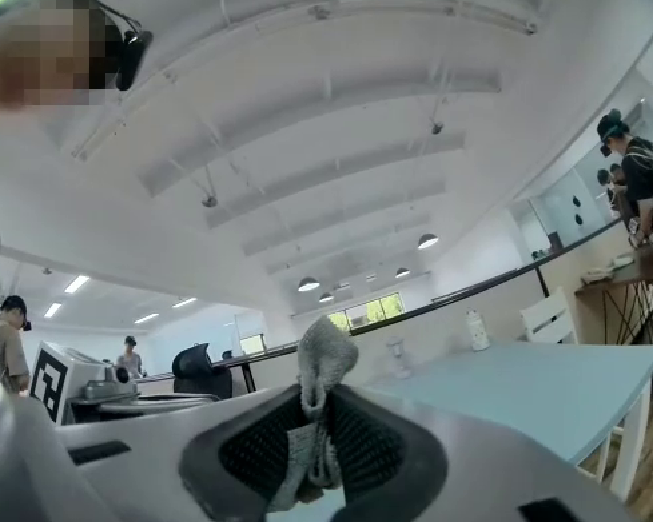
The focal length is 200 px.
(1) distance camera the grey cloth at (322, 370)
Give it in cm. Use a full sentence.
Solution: The range from the camera to the grey cloth at (322, 370) is 9.4cm.
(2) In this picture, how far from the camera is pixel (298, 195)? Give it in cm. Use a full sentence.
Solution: From the viewpoint of this photo, pixel (298, 195) is 385.9cm away.
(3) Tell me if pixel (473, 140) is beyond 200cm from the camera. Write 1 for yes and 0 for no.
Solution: 1
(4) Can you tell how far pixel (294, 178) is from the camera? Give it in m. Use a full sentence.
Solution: Pixel (294, 178) is at a depth of 3.529m.
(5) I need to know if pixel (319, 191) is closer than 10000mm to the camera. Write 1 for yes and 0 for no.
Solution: 1
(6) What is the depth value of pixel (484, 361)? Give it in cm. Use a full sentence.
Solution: In this image, the depth of pixel (484, 361) is roughly 60.0cm.
